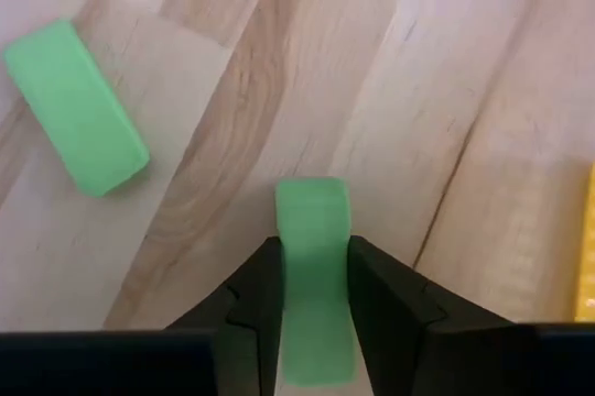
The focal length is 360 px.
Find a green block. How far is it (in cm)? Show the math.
Location: (60, 80)
Opposite edges: (32, 34), (121, 182)
Size in pixels = √((121 - 32)² + (182 - 34)²) = 173 px
Actual size ≈ 5.3 cm
Depth = focal length × actual size / size in pixels = 360 × 5.3 / 173 = 11.0 cm
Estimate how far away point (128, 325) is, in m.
0.107
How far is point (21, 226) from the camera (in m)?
0.109
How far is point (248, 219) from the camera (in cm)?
11.3
